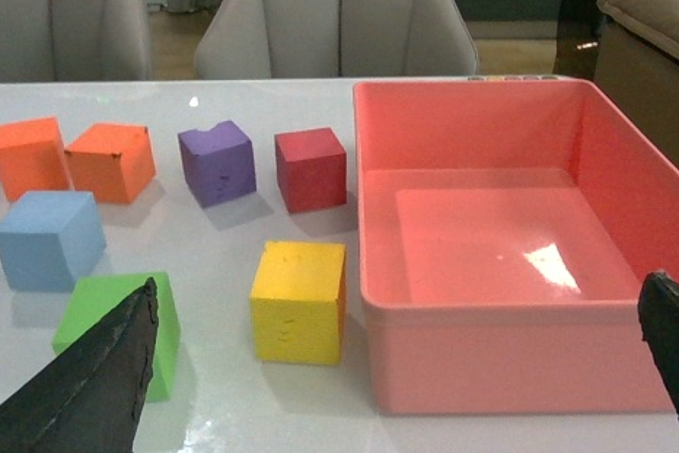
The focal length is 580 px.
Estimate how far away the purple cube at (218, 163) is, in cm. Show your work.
Actual size ≈ 7.5 cm
Opposite edges: (210, 129), (228, 200)
Apparent size = sqrt((228 - 210)^2 + (200 - 129)^2) = 73 px
Depth = focal length * actual size / apparent size = 580 * 7.5 / 73 = 59.6 cm
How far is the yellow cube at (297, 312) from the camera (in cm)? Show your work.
Actual size ≈ 8.5 cm
Opposite edges: (297, 242), (297, 361)
Apparent size = 361 - 242 = 119 px
Depth = focal length * actual size / apparent size = 580 * 8.5 / 119 = 41.4 cm
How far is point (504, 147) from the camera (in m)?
0.629
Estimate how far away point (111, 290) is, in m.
0.393
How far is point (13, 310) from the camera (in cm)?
47.0
